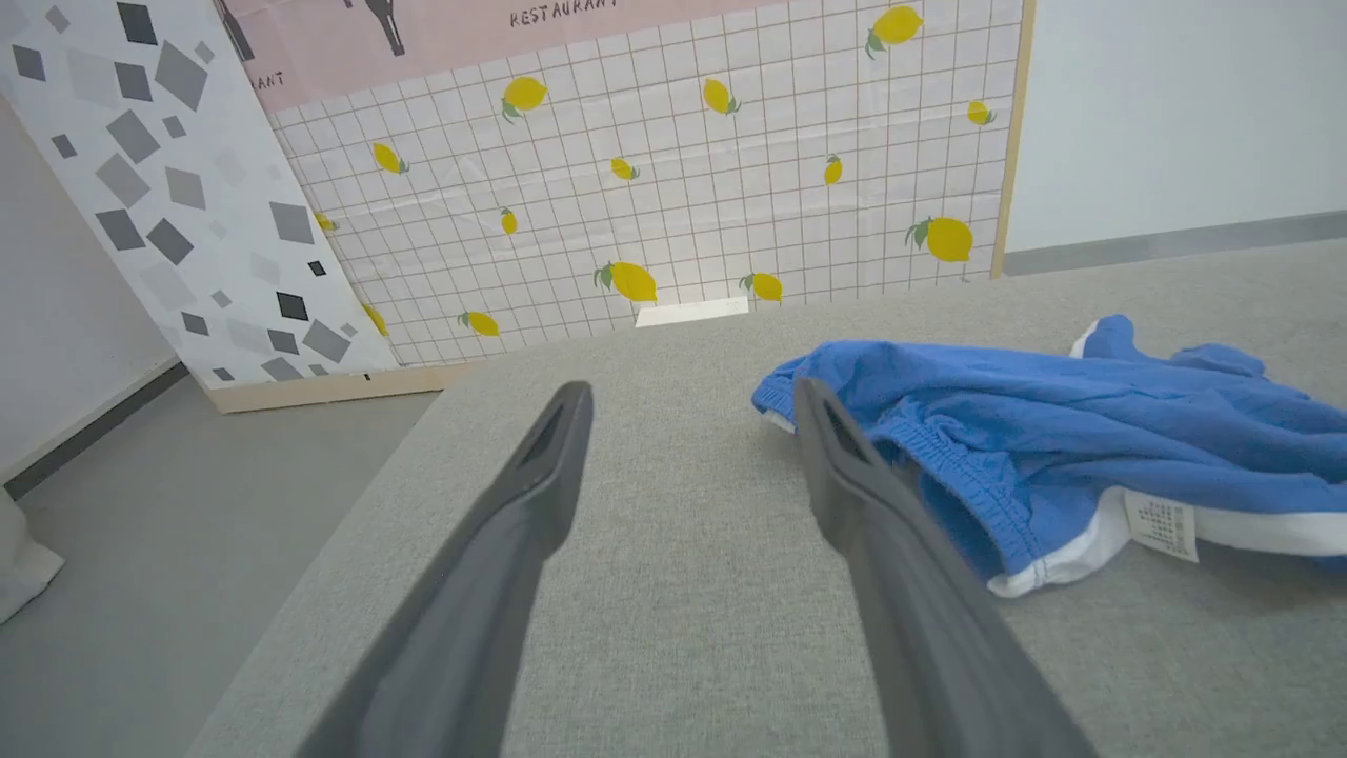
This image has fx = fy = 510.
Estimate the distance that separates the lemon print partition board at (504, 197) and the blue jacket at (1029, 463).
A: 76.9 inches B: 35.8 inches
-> B: 35.8 inches
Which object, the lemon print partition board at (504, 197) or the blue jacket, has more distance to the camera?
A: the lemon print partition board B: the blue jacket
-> A: the lemon print partition board
